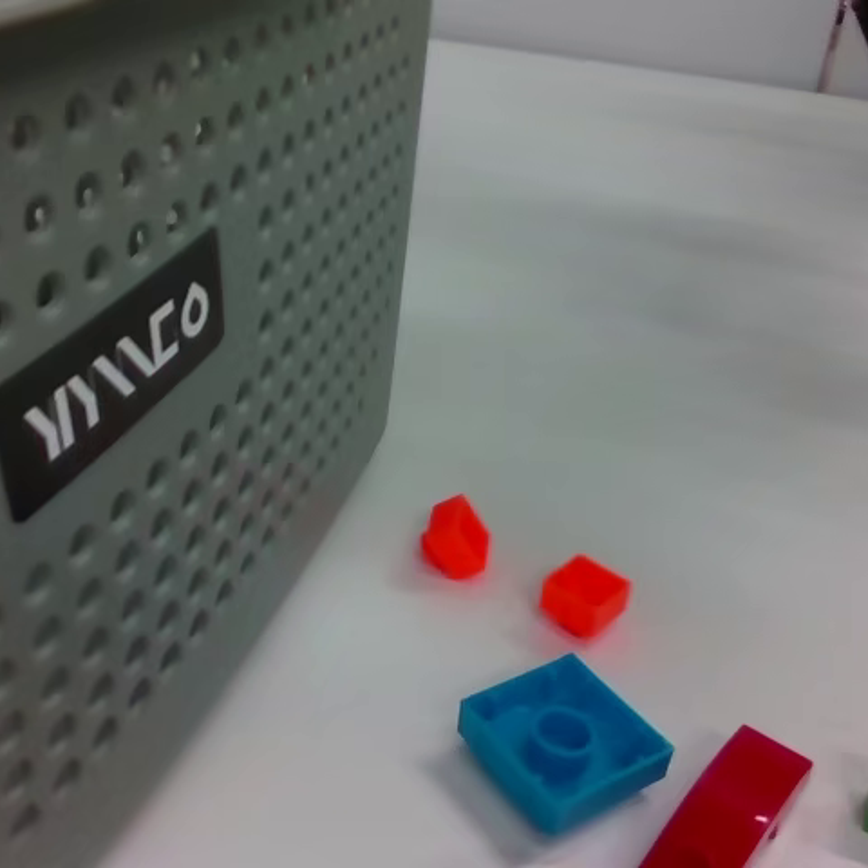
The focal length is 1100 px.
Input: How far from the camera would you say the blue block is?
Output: About 0.226 metres.
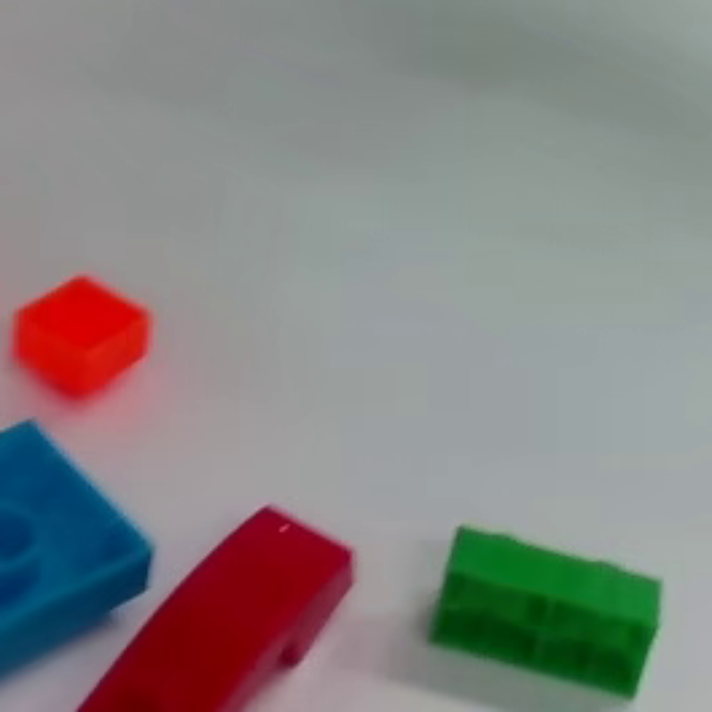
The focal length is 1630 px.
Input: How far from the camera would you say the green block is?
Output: About 0.235 metres.
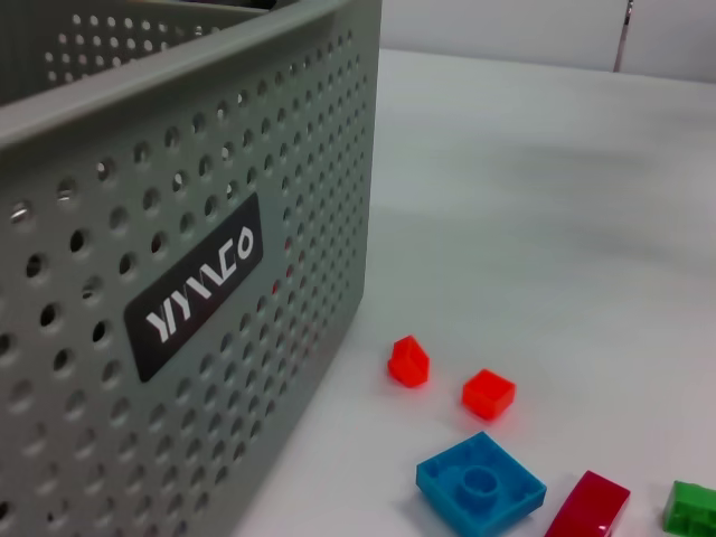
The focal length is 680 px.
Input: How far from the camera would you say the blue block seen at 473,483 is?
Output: About 0.240 metres.
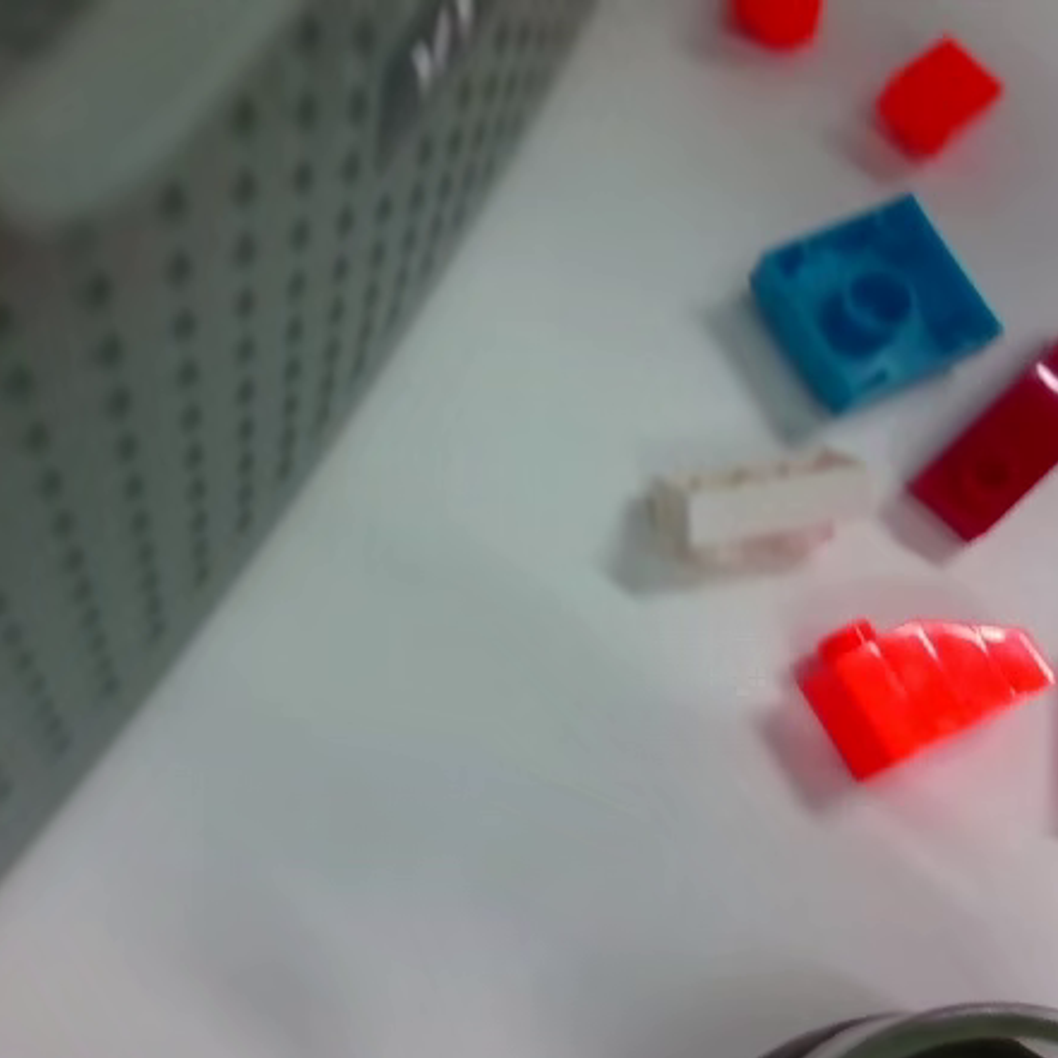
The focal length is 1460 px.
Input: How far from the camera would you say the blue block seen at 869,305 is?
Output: About 0.265 metres.
